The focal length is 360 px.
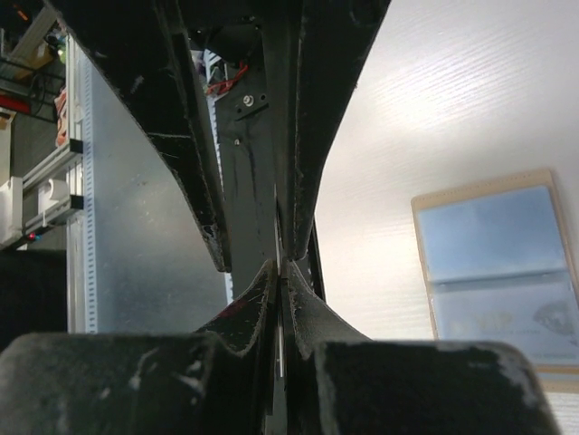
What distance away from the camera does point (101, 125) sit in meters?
0.688

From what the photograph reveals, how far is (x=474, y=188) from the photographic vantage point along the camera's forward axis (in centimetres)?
29.0

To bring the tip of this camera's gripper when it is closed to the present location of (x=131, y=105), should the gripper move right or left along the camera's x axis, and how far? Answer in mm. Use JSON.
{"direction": "left", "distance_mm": 28}

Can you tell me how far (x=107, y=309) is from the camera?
62.2 cm

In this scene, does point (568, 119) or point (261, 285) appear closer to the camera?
point (261, 285)

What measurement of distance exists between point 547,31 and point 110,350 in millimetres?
355

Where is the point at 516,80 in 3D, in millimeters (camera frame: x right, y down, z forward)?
(180, -111, 278)

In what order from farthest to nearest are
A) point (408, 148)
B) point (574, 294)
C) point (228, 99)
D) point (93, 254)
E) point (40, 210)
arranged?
point (40, 210) > point (93, 254) > point (228, 99) > point (408, 148) > point (574, 294)

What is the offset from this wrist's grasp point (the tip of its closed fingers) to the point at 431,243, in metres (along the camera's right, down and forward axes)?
(0.127, 0.000, 0.157)

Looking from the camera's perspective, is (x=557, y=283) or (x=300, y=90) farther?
(x=557, y=283)

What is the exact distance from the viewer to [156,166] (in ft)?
1.850

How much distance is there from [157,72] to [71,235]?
783 mm

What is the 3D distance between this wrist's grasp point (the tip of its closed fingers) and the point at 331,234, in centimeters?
22.4

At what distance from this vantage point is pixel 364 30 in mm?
67

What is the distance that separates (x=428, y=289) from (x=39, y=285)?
2.757 ft

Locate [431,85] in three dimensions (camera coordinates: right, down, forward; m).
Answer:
(0.128, -0.122, 0.319)

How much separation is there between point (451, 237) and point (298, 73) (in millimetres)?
265

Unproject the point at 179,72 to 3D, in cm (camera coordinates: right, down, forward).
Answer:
(-2.2, -2.9, 6.9)

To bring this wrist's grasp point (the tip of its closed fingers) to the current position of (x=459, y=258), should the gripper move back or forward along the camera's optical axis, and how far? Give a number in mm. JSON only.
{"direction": "forward", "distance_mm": 140}

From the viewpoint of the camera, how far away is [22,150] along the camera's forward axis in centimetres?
332.4

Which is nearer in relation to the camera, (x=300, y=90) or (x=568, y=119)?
(x=300, y=90)

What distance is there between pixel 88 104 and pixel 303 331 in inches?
32.43

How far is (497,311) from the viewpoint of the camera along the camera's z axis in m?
0.268

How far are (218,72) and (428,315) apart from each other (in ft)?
1.320

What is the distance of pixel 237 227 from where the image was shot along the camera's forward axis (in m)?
0.442

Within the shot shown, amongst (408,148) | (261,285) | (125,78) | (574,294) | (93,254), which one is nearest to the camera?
(125,78)

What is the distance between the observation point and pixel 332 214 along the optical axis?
1.212ft
